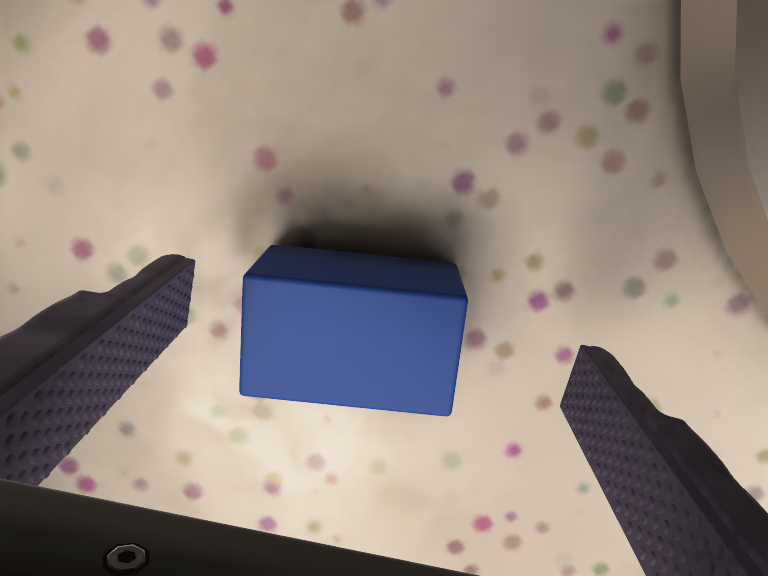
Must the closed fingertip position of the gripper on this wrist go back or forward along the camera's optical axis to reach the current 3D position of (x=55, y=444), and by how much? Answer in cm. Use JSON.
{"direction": "back", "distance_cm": 8.1}

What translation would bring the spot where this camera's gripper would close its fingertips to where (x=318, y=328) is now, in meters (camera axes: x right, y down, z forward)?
(-0.022, -0.002, 0.000)

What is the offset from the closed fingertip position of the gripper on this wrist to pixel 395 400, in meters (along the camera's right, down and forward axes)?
(0.004, 0.023, 0.007)

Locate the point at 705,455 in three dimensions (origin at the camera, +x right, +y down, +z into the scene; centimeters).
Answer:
(7.5, 3.9, 14.6)

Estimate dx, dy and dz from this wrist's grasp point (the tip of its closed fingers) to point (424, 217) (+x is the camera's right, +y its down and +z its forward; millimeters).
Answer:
(16, -43, 34)

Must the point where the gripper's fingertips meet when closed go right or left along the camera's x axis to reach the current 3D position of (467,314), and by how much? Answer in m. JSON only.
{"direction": "right", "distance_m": 0.034}

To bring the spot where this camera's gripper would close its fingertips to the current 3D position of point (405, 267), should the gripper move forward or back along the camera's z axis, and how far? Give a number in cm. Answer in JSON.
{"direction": "forward", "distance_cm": 2.3}

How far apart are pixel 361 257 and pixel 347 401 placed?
0.184ft

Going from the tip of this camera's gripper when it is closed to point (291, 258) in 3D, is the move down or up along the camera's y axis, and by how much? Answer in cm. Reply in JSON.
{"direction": "up", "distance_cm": 2.6}

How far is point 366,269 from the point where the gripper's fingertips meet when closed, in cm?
2.8

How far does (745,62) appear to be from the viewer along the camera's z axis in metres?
0.198

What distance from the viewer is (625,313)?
9.87 inches

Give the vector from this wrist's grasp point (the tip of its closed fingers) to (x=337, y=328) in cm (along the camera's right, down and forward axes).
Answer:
(-1.5, -0.2, 0.0)

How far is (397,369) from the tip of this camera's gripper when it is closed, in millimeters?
14

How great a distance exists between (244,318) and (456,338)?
0.234 ft

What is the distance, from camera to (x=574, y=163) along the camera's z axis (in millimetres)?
234

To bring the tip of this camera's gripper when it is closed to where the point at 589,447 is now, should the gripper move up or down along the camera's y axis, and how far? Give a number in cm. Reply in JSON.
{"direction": "down", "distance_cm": 3.1}

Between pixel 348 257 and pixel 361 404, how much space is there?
5.6 cm

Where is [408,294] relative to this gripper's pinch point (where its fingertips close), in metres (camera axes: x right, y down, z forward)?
(0.008, -0.013, -0.004)

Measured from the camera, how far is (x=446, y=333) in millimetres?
207
